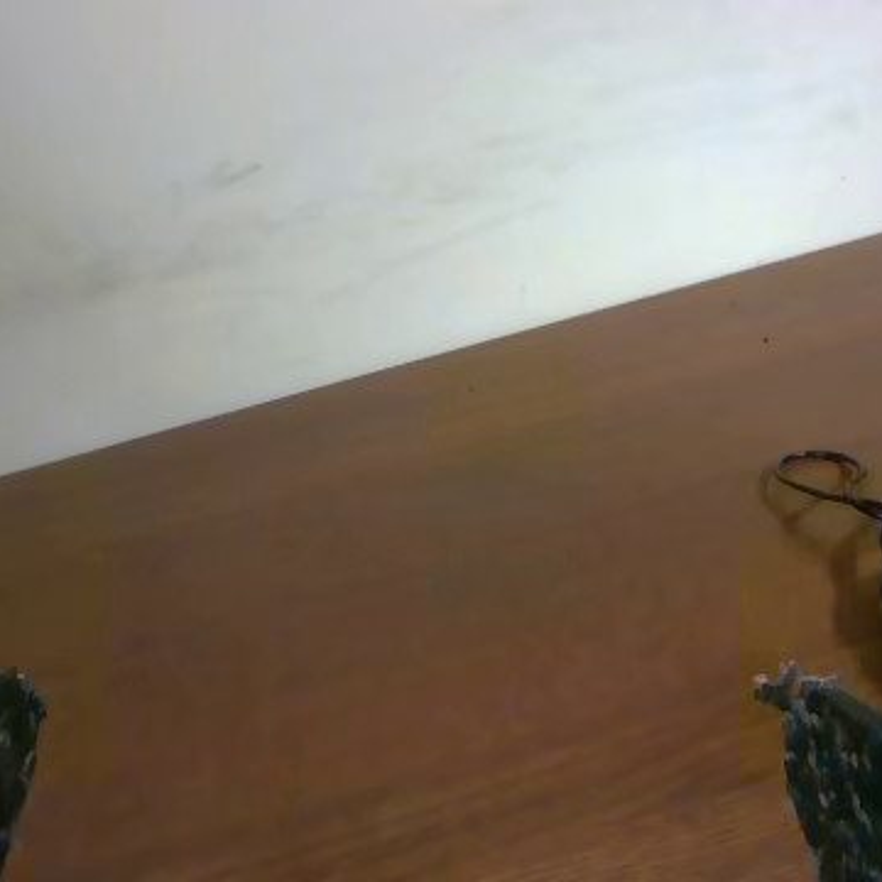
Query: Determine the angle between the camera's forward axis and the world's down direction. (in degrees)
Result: 61
